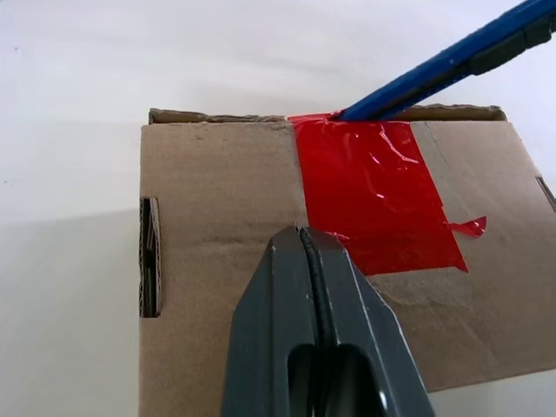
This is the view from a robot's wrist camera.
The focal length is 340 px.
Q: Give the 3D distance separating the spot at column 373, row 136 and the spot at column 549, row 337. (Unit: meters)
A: 0.081 m
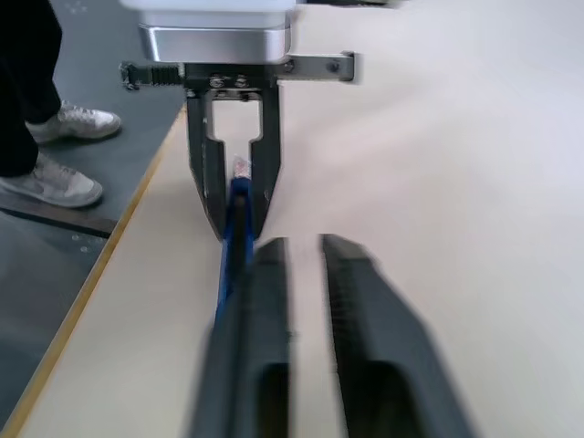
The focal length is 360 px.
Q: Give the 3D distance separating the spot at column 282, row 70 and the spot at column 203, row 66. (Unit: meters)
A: 0.033 m
